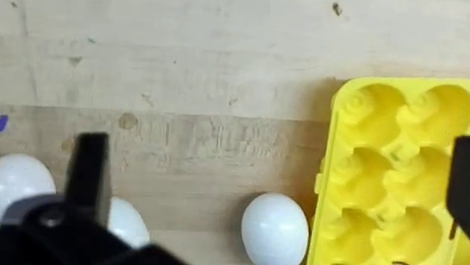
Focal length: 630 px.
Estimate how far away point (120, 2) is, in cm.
39.0
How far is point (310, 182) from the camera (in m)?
0.454
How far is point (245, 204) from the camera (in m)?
0.456
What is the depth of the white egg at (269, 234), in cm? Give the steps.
Real span ≈ 4.5 cm
Edges: (241, 234), (308, 234)
Span in pixels = 308 − 241 = 67 px
Depth = focal length × real span / span in pixels = 630 × 4.5 / 67 = 42.3 cm
